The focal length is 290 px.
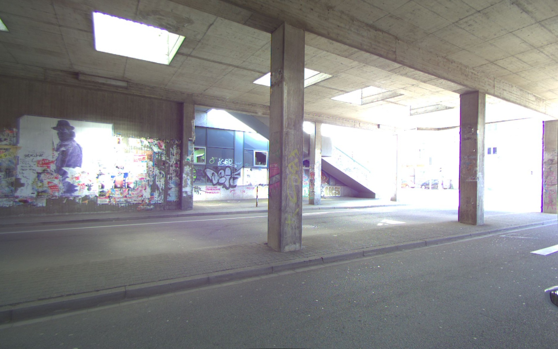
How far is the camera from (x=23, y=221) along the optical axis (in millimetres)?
8735

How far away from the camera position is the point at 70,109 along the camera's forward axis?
10.3 meters

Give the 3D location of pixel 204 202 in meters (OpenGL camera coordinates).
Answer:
(-3.98, -1.28, -14.89)

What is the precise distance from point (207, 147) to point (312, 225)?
9.92 m

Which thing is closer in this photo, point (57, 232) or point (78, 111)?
point (57, 232)

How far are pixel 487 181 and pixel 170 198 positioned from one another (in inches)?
1865

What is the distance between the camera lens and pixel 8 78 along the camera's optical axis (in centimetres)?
948

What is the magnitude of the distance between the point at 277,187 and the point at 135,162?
8511 millimetres

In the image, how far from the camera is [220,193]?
16923mm

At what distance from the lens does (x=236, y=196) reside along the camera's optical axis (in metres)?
17.5

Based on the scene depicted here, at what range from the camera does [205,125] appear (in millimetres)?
16425

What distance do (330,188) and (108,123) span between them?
14.8 metres

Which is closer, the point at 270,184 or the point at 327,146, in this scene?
the point at 270,184

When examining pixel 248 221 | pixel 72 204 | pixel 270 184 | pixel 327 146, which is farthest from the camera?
pixel 327 146

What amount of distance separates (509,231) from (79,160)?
558 inches

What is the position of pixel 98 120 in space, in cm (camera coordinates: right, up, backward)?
(-689, 202, -1080)

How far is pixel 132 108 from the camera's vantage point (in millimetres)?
11383

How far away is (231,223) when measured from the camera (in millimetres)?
8904

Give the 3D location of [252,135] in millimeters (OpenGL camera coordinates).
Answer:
(-1780, 2497, -17912)

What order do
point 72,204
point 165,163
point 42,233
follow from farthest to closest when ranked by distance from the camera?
point 165,163 → point 72,204 → point 42,233

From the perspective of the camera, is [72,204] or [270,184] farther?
[72,204]

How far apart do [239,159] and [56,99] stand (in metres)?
9.29

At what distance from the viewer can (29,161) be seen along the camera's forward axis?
32.1 feet
